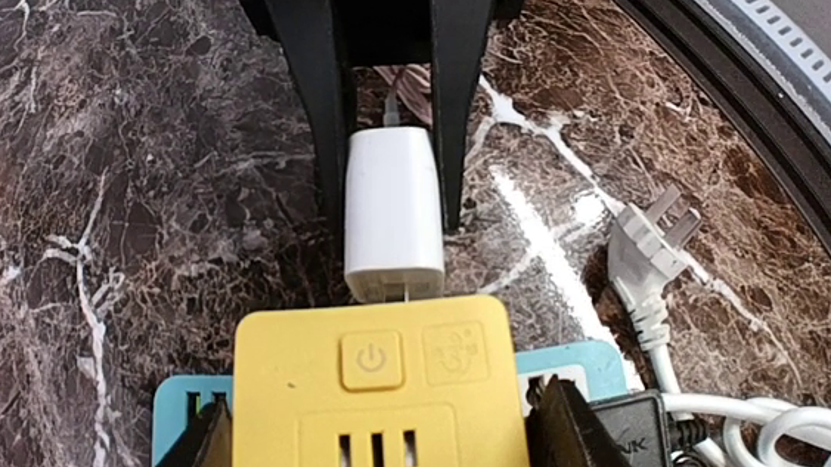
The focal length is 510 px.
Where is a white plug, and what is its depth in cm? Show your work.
Location: (393, 186)
Edges: (346, 217), (440, 211)
Size in the image = √((440 − 346)² + (217 − 211)²) = 94 px
Physical size ≈ 2.5 cm
Depth = focal length × physical size ÷ size in the image = 510 × 2.5 ÷ 94 = 13.6 cm
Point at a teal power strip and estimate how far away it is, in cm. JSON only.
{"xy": [182, 395], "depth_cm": 15.2}
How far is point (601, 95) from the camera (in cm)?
23.6
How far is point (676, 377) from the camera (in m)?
0.16
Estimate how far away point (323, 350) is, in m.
0.10
